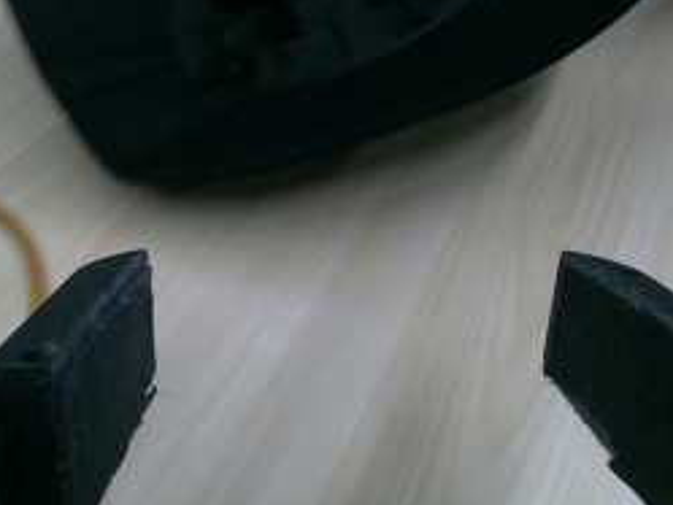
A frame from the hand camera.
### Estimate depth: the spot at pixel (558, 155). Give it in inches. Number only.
9.9

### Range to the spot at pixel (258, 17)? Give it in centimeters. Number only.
30.4

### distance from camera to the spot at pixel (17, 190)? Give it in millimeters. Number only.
236

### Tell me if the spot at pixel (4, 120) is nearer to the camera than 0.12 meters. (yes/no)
no

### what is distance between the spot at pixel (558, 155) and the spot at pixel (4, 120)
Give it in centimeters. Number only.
25.0

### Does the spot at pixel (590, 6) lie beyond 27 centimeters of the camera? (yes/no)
no

